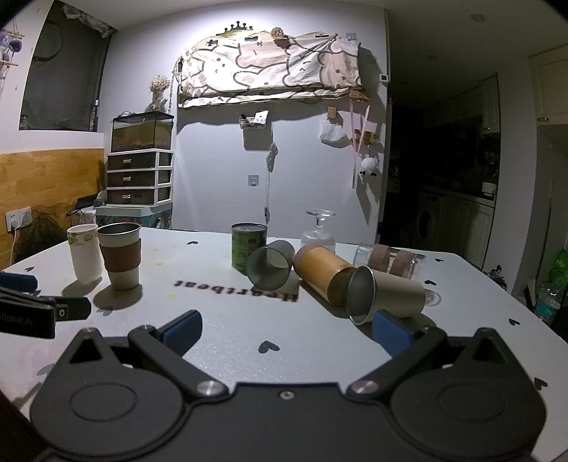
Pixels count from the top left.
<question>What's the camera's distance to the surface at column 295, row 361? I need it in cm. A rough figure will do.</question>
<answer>It's about 27 centimeters away.</answer>
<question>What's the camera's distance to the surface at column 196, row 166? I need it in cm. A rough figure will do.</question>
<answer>It's about 128 centimeters away.</answer>
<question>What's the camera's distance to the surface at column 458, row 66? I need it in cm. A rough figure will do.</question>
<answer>It's about 140 centimeters away.</answer>
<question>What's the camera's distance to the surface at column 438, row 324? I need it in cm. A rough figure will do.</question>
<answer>It's about 34 centimeters away.</answer>
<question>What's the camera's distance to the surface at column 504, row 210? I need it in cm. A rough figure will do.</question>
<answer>It's about 138 centimeters away.</answer>
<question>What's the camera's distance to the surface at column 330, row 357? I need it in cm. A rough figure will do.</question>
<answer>It's about 28 centimeters away.</answer>
